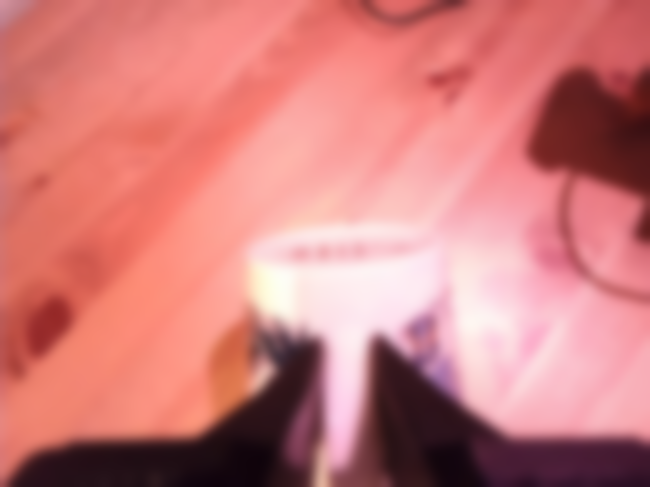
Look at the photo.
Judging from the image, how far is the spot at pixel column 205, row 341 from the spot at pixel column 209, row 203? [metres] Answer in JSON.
{"result_m": 0.093}
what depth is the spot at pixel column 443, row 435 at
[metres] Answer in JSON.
{"result_m": 0.080}
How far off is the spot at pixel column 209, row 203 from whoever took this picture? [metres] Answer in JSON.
{"result_m": 0.311}
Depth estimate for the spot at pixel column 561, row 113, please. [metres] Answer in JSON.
{"result_m": 0.324}
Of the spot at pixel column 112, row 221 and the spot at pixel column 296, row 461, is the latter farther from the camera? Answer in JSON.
{"result": false}
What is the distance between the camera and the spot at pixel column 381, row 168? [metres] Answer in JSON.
{"result_m": 0.315}
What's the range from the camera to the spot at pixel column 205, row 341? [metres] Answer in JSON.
{"result_m": 0.283}
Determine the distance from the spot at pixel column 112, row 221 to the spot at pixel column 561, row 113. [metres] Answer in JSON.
{"result_m": 0.317}
